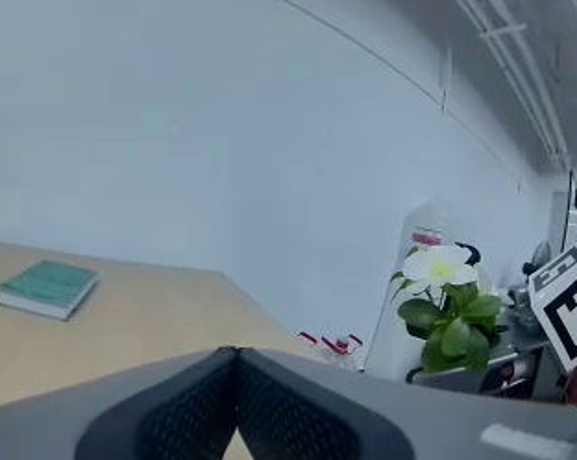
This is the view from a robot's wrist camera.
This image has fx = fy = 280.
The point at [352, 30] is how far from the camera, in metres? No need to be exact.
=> 1.40 m.
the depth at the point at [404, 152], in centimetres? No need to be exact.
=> 175 cm.
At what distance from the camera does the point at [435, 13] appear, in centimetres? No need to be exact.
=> 187 cm.
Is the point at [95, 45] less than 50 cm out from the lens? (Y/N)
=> N.
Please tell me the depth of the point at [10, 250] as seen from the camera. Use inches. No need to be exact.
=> 25 in.
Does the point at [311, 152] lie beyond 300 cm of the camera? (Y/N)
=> N.
